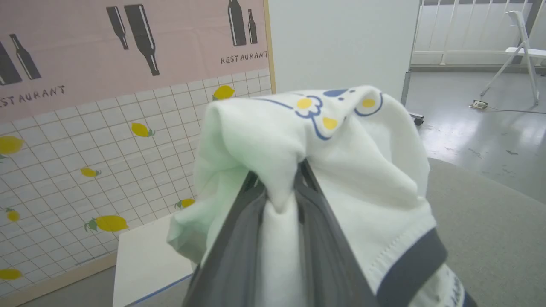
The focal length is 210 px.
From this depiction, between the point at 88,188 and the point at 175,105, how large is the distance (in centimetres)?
37.6

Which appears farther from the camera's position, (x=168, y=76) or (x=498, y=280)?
(x=168, y=76)

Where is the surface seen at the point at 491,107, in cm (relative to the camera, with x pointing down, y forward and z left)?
(-33.1, 170.4, -188.7)

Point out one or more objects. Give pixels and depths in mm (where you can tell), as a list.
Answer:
- folding chair (521, 48)
- garment (324, 170)
- white box (145, 259): 664 mm
- lemon-patterned tiled panel (85, 170): 621 mm

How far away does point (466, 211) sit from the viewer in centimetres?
45.2

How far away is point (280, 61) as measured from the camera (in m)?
0.856

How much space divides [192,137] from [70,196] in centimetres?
41.2

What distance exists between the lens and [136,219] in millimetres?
766

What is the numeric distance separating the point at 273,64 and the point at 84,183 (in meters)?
0.736

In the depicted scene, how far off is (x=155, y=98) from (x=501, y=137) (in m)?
2.052

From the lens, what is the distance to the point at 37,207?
593 mm

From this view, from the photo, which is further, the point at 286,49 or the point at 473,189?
the point at 286,49

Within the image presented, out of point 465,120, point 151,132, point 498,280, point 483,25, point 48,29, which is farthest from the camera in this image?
point 483,25

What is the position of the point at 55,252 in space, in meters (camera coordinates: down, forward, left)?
(0.364, 0.670, 0.732)

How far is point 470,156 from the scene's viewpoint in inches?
48.40

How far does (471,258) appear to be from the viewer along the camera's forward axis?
35.3cm

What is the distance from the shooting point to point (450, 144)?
1353 millimetres

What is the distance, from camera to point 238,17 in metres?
0.658
